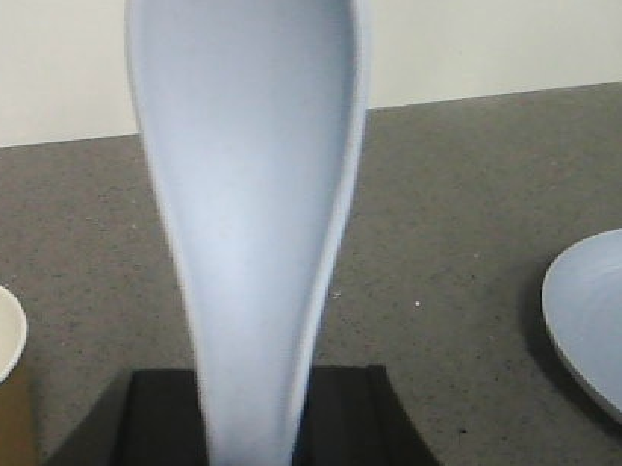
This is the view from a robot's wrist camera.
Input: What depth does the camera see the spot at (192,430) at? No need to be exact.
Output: Approx. 99 millimetres.
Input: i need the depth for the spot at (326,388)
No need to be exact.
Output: Approx. 110 millimetres.
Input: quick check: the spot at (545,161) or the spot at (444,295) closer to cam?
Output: The spot at (444,295).
